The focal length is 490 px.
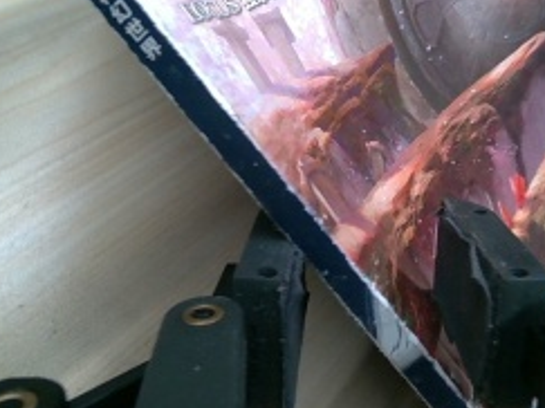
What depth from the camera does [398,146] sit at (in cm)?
12.3

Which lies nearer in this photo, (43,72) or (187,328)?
(187,328)

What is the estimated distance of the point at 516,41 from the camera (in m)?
0.140

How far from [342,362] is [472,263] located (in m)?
0.088

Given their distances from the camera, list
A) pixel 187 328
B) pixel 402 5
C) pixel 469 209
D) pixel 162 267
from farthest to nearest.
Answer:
pixel 162 267, pixel 402 5, pixel 469 209, pixel 187 328

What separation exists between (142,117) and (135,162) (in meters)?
0.021

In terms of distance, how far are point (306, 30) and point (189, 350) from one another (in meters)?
0.076

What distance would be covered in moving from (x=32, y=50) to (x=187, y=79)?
14.1cm

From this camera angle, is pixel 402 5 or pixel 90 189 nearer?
pixel 402 5

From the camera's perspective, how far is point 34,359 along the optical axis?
0.459 feet

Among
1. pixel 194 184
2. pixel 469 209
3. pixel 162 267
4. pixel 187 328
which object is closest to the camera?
pixel 187 328

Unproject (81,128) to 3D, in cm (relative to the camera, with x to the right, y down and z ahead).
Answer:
(-6.8, -2.7, 18.5)

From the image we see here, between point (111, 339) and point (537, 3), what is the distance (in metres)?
0.161

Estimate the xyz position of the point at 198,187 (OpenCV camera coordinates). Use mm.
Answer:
(-26, -6, 182)

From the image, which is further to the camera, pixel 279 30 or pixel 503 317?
pixel 279 30

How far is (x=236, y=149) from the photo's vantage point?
0.296 feet

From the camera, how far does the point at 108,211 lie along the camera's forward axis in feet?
0.555

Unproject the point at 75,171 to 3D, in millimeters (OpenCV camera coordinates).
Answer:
(-66, -11, 175)

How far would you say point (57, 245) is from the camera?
15.9 cm

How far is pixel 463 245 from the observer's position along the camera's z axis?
0.087m

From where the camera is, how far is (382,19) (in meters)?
0.121

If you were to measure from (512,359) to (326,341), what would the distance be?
90 millimetres

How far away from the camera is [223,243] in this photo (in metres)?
0.172
